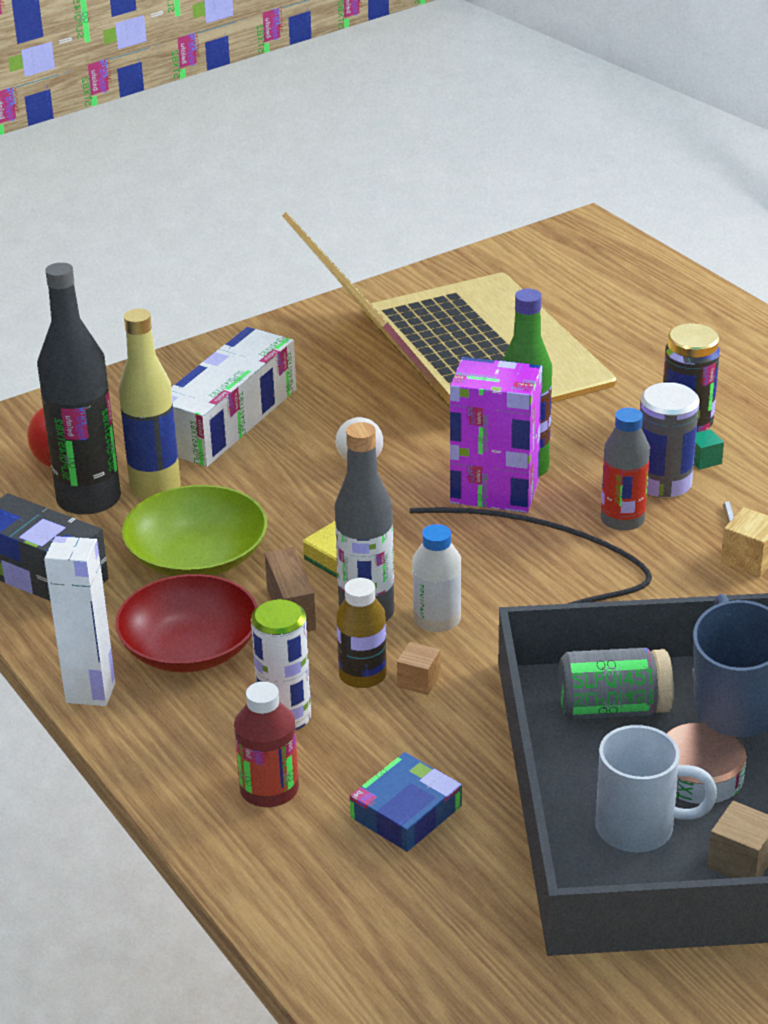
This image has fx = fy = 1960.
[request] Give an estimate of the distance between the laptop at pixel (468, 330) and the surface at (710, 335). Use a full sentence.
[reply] The straight-line distance between the laptop at pixel (468, 330) and the surface at (710, 335) is 37 cm.
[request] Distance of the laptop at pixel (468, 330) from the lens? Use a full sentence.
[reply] The z-distance from the camera to the laptop at pixel (468, 330) is 258 cm.
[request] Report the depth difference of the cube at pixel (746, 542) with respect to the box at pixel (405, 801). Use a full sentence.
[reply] The distance from the camera to the cube at pixel (746, 542) exceeds that to the box at pixel (405, 801) by 31 cm.
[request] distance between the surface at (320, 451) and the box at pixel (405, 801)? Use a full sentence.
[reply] The 3D distance between the surface at (320, 451) and the box at pixel (405, 801) comes to 65 cm.
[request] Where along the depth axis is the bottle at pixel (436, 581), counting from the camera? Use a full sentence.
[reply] From where the picture was taken, the bottle at pixel (436, 581) is about 205 cm away.
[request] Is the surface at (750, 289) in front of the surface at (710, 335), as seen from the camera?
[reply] no
